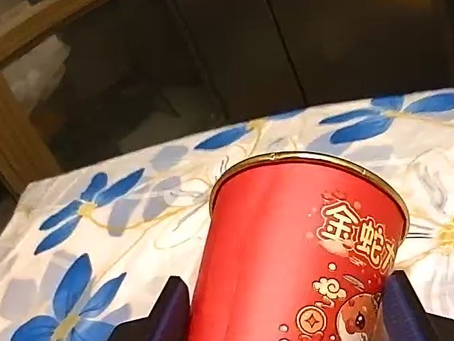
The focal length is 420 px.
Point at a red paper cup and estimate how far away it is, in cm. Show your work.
Position in the image: (307, 230)
Edges: (199, 276), (376, 320)
Size in pixels = √((376 - 199)² + (320 - 276)²) = 182 px
Actual size ≈ 5.4 cm
Depth = focal length × actual size / size in pixels = 420 × 5.4 / 182 = 12.5 cm
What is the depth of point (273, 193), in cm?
12.2
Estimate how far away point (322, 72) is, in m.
0.835
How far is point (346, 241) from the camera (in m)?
0.116
